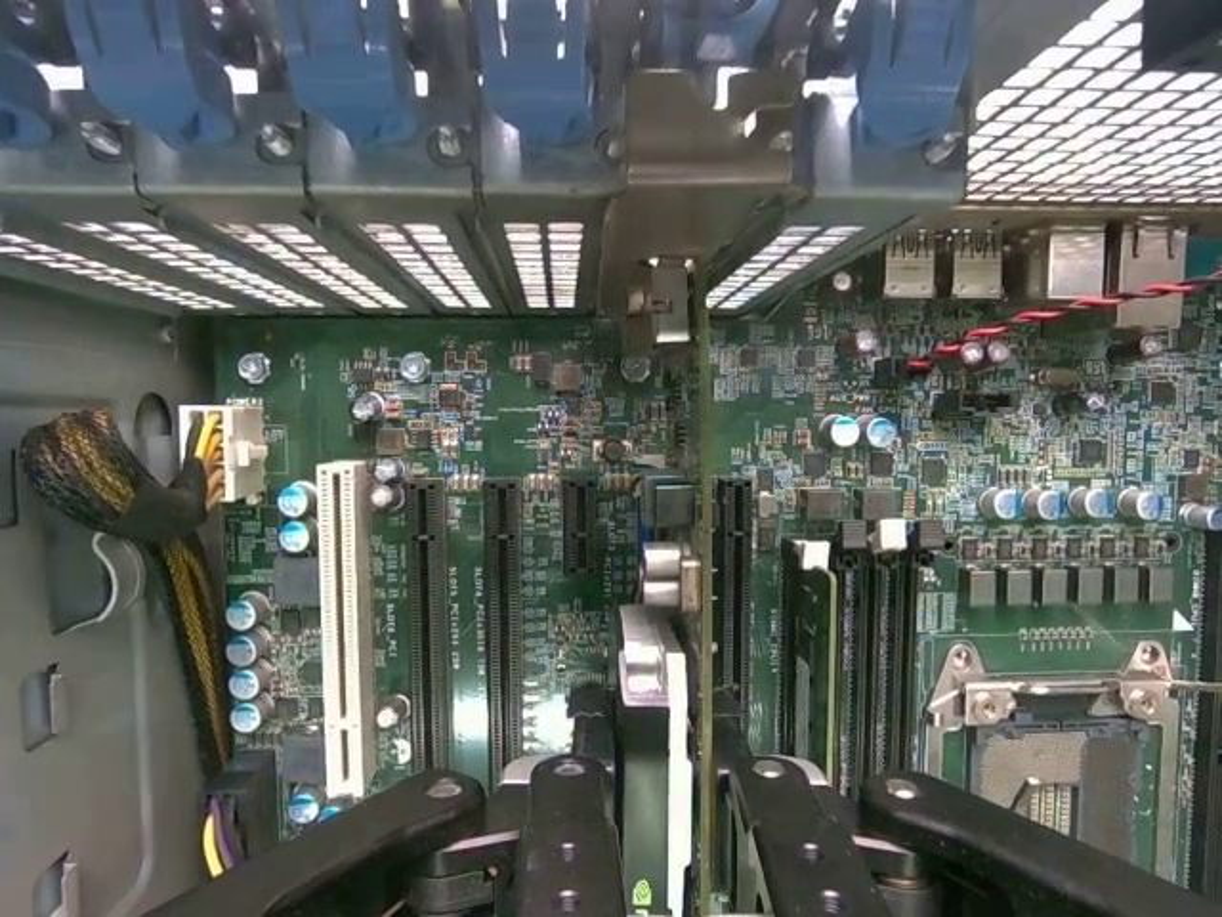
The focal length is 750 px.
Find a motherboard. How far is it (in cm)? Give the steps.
Location: (957, 558)
Edges: (226, 527), (1200, 581)
Span in pixels = √((1200 - 226)² + (581 - 527)²) = 975 px
True span ≈ 27.2 cm
Depth = focal length · true span / span in pixels = 750 · 27.2 / 975 = 20.9 cm
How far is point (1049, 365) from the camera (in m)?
0.207
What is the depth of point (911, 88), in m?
0.081
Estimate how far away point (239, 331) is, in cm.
19.4
